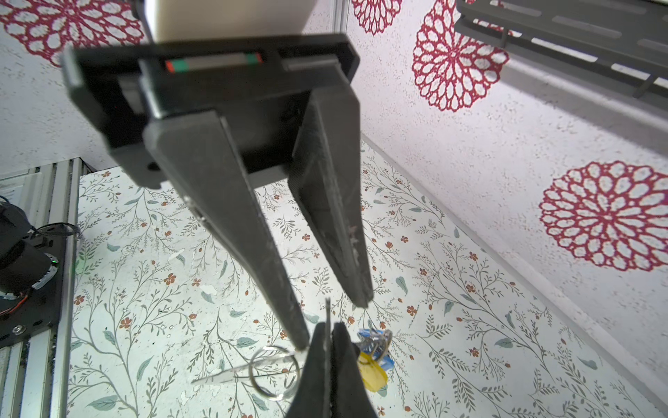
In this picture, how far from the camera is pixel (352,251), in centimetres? 9.0 centimetres
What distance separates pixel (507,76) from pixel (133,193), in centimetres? 78.7 centimetres
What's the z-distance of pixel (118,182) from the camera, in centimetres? 53.5 centimetres
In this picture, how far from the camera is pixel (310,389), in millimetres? 62 millimetres
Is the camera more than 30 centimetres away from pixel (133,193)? Yes
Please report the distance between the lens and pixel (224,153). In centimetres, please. 7.0 centimetres
